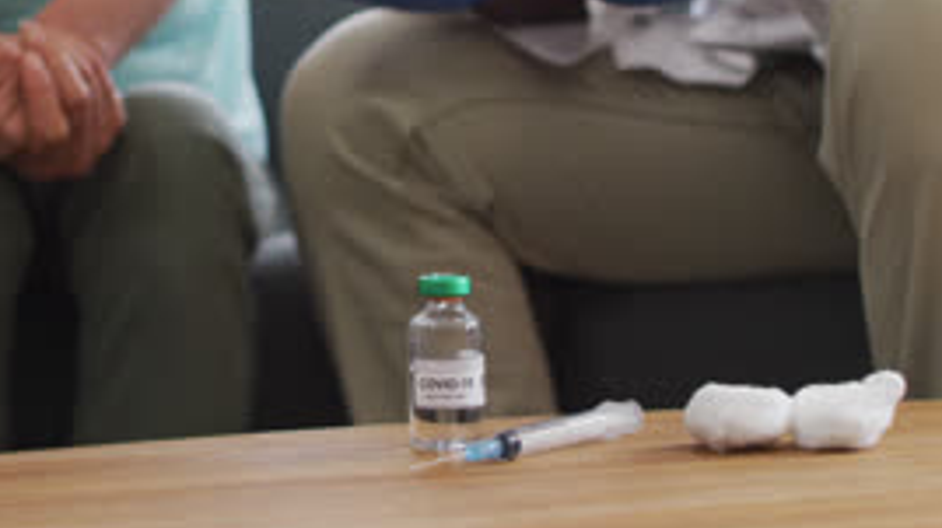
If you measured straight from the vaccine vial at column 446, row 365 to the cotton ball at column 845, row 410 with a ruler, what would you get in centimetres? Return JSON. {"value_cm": 13.7}
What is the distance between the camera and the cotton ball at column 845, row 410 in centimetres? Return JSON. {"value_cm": 76.5}
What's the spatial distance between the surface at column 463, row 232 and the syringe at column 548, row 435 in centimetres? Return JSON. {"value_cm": 39.2}
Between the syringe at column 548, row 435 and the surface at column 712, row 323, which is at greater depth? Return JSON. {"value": "surface at column 712, row 323"}
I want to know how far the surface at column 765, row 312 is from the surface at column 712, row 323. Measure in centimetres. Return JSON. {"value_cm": 2.7}
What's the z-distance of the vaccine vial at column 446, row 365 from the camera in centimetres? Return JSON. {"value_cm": 80.9}
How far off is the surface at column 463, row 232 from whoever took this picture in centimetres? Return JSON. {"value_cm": 118.3}
